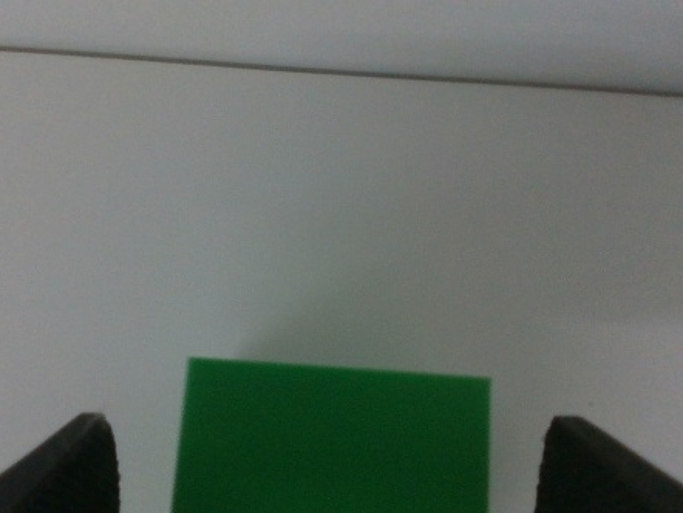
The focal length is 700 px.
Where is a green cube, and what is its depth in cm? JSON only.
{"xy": [333, 458], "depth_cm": 11.8}
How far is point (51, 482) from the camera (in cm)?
9.3
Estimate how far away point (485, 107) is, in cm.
17.3
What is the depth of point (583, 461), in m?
0.101
